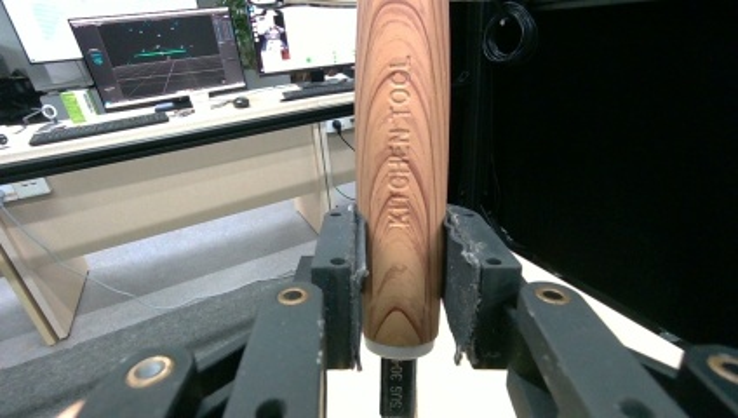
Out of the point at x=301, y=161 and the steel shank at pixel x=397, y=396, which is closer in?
steel shank at pixel x=397, y=396
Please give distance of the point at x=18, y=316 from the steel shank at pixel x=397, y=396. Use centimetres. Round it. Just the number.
221
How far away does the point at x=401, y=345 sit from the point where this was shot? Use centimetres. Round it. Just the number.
10
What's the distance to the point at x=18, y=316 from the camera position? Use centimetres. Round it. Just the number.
163
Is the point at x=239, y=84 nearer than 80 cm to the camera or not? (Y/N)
N.
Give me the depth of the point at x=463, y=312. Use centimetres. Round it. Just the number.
8
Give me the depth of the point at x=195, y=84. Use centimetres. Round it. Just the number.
175
